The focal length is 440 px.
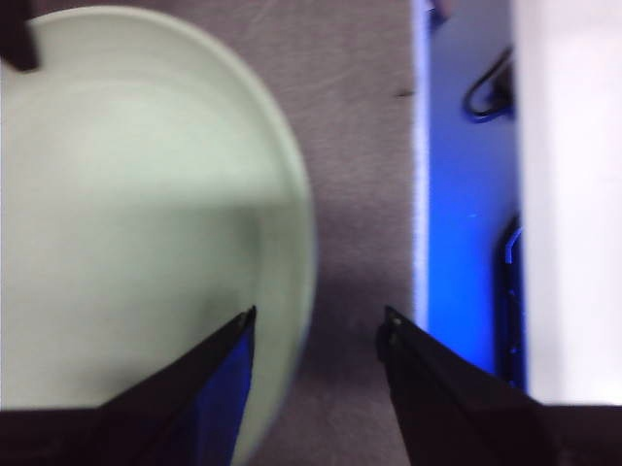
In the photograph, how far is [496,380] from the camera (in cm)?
8.8

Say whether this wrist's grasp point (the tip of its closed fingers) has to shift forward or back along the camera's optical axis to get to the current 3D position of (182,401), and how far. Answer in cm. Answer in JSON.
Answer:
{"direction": "back", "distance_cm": 4.2}

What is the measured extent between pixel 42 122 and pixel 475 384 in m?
0.211

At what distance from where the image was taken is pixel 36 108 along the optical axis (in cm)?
20.2

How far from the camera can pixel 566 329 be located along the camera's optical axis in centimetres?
20.6

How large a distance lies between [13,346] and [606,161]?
282 millimetres

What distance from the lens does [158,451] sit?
71 millimetres

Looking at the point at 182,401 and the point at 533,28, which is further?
the point at 533,28

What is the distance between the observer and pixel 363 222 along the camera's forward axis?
0.232 metres

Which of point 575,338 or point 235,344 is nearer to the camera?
point 235,344

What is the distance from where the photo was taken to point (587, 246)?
0.208 metres

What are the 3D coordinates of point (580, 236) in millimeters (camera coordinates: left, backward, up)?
(-124, -210, -1)

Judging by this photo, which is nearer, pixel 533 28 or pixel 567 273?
pixel 567 273

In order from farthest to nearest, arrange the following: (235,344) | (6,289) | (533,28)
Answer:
(533,28) > (6,289) > (235,344)

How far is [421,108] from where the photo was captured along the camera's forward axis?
0.783 ft

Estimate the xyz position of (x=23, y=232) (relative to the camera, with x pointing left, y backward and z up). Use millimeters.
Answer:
(132, -199, 1)

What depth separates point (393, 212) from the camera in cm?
23.2

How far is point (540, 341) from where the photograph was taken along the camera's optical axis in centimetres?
20.9

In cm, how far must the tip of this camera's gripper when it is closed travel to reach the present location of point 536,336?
13.5

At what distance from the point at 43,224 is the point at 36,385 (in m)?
0.070

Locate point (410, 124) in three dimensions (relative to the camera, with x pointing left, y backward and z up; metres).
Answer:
(-0.049, -0.237, 0.059)

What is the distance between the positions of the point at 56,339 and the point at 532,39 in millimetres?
273

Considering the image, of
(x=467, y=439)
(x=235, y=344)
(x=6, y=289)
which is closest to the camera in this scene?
(x=467, y=439)

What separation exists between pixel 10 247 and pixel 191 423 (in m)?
0.164

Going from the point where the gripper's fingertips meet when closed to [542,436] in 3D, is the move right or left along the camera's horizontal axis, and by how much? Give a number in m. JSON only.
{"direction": "right", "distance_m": 0.026}

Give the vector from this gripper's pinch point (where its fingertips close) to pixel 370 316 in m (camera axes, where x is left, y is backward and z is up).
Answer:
(-0.026, -0.103, -0.013)
